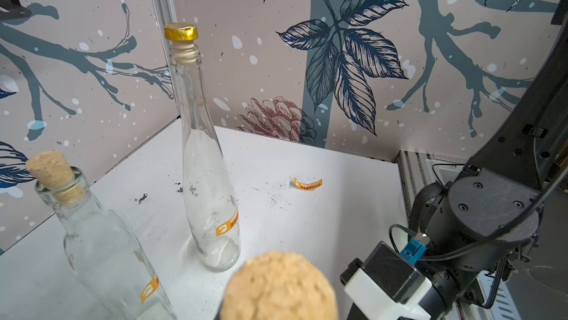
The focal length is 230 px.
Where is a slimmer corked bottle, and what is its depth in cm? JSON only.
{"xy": [209, 198], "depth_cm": 30.2}
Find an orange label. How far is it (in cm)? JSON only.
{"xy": [230, 224], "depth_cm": 33.7}
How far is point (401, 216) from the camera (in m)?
0.50
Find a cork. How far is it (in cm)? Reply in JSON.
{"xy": [47, 165], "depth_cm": 16.2}
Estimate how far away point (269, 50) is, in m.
0.62
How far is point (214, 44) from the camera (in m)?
0.67
